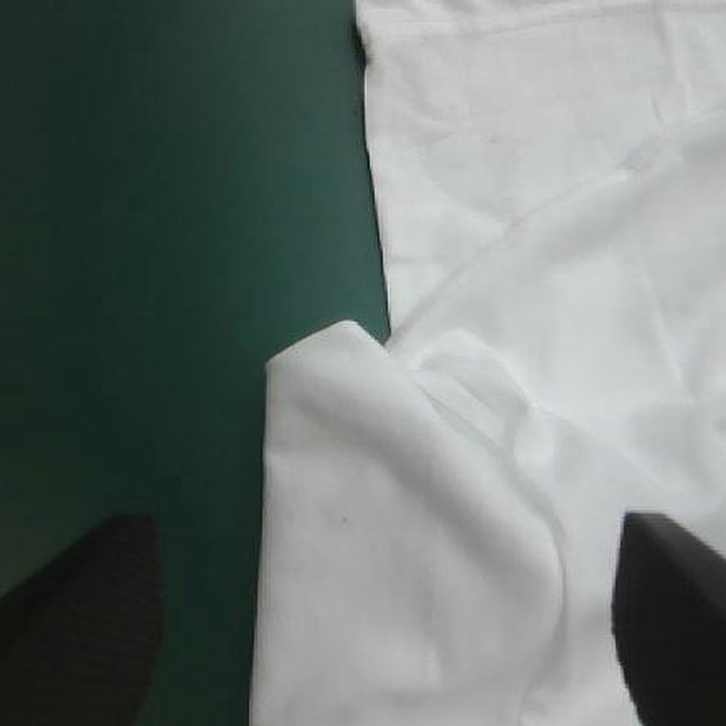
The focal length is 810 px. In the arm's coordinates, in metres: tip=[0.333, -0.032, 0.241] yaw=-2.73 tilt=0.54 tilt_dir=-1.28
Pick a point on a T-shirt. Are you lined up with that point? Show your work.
T-shirt: pixel (410, 545)
Spot straight below the gripper: (356, 529)
Offset right in the image ≈ 0.018 m
Offset up in the image ≈ -0.006 m
Image right, in the arm's axes = (cos(yaw), sin(yaw)) = (cos(-2.73), sin(-2.73)) = (-0.916, -0.400)
Image up, in the arm's axes = (-sin(yaw), cos(yaw)) = (0.400, -0.916)
Move = offset right × image right + offset up × image up = 0.018 × (-0.916, -0.400) + (-0.006) × (0.400, -0.916) = (-0.019, -0.002) m
Goal = tip + move = (0.333, -0.032) + (-0.019, -0.002) = (0.314, -0.034) m
Distance to move = √((-0.019)² + (-0.002)²) = 0.019 m
Lined up (within 0.02 m)? 0.019 < 0.02, so yes
